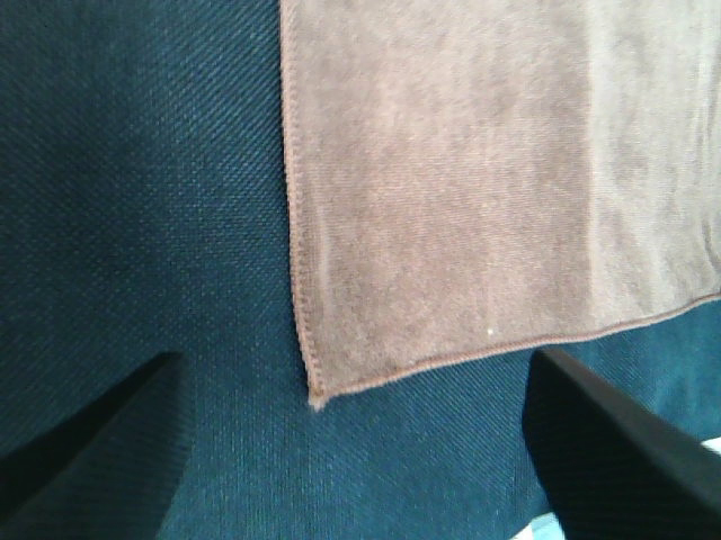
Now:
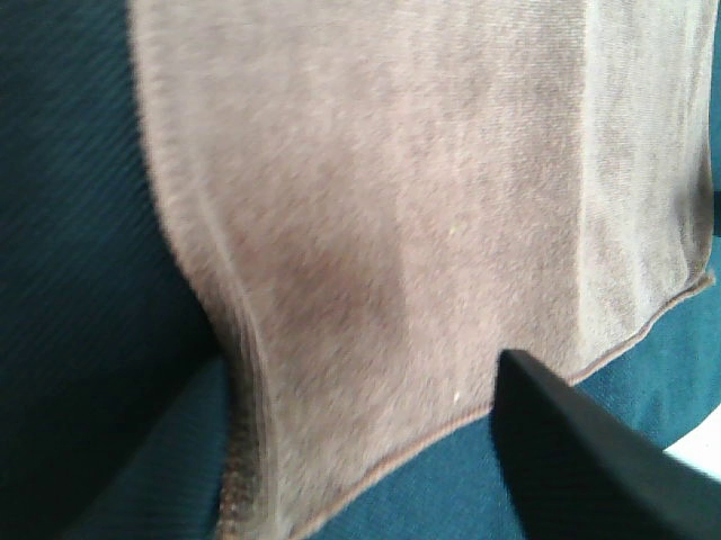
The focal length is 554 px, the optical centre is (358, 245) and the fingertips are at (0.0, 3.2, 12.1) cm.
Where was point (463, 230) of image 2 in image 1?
[493, 206]
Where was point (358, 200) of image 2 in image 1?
[410, 173]
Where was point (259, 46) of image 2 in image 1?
[350, 72]
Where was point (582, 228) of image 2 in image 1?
[595, 216]
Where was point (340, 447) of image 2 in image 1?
[397, 341]
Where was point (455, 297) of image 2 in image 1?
[487, 256]
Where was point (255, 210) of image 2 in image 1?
[344, 171]
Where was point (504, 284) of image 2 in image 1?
[528, 252]
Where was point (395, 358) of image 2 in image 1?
[434, 288]
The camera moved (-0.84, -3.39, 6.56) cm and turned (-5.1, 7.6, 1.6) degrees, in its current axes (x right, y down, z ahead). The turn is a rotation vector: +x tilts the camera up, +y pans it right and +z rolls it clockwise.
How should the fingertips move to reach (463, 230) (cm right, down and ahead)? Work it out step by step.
In image 1: (493, 206)
Lens distortion: small
With the camera's turn undone = (493, 206) rotated by (5.1, -7.6, -1.6) degrees = (416, 155)
Shift in y = 155 - 230 = -75 px
Pixels from centre = 155 - 245 = -90 px
Depth = (focal length * move down - pixels from centre * move ahead) / shift = (554 * (-3.39) - (-90) * 6.56) / (-75) = (-1878.06 - (-590.4)) / (-75) = -1287.66 / (-75) = 17.2 cm
Right of the camera = (x - centre x) * depth / focal length = (463 - 358) * 17.2 / 554 = 3.3 cm
Down from the camera = (y - centre y) * depth / focal length = (230 - 245) * 17.2 / 554 = -0.5 cm
Offset = (right, down, depth) - fingertips = (3.3, -0.5, 17.2) - (0.0, 3.2, 12.1) = (3.3, -3.7, 5.1) cm
Would the fingertips close on that exact spot? no
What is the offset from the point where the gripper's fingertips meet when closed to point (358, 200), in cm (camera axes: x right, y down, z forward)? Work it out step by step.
In image 1: (410, 173)
Lens distortion: small
With the camera's turn undone = (410, 173) rotated by (5.1, -7.6, -1.6) degrees = (334, 122)
Shift in y = 122 - 200 = -78 px
Pixels from centre = 122 - 245 = -123 px
Depth = (focal length * move down - pixels from centre * move ahead) / shift = (554 * (-3.39) - (-123) * 6.56) / (-78) = (-1878.06 - (-806.88)) / (-78) = -1071.18 / (-78) = 13.7 cm
Right of the camera = (x - centre x) * depth / focal length = (358 - 358) * 13.7 / 554 = 0.0 cm
Down from the camera = (y - centre y) * depth / focal length = (200 - 245) * 13.7 / 554 = -1.1 cm
Offset = (right, down, depth) - fingertips = (0.0, -1.1, 13.7) - (0.0, 3.2, 12.1) = (0.0, -4.3, 1.6) cm
Would the fingertips close on that exact spot? no
